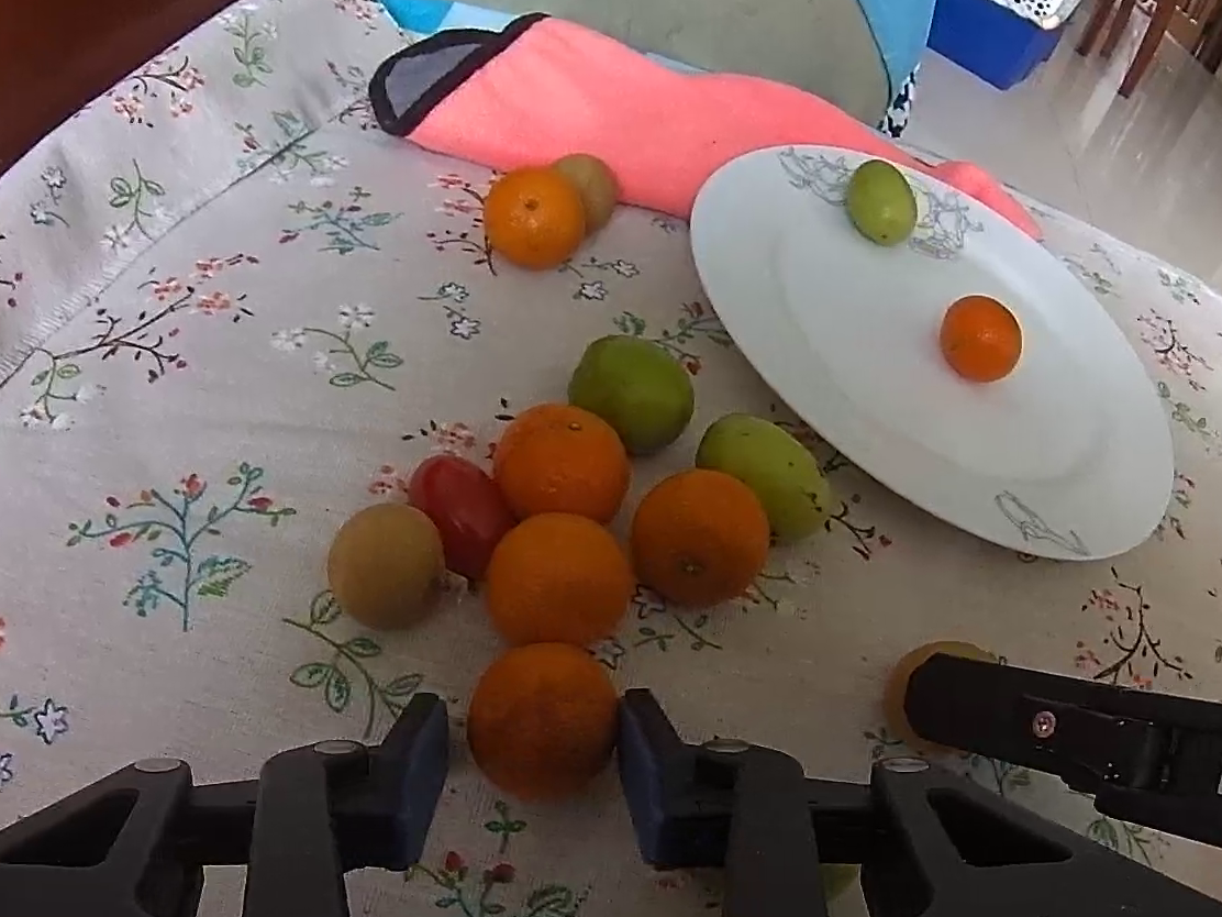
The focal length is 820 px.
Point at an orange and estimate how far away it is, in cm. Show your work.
Pixel: (699, 536)
Endpoints: (677, 474), (720, 601)
Span in pixels = √((720 − 677)² + (601 − 474)²) = 134 px
True span ≈ 3.1 cm
Distance from the camera = focal length × true span ÷ span in pixels = 820 × 3.1 ÷ 134 = 19.0 cm
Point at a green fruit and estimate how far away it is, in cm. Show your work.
Pixel: (742, 446)
Endpoints: (714, 422), (823, 523)
Span in pixels = √((823 − 714)² + (523 − 422)²) = 149 px
True span ≈ 3.7 cm
Distance from the camera = focal length × true span ÷ span in pixels = 820 × 3.7 ÷ 149 = 20.4 cm
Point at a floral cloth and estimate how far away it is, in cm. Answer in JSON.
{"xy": [33, 541], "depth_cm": 18.1}
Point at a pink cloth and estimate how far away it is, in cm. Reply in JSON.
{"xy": [565, 89], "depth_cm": 28.7}
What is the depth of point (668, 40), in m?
0.409
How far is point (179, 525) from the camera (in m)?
0.189
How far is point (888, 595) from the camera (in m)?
0.206
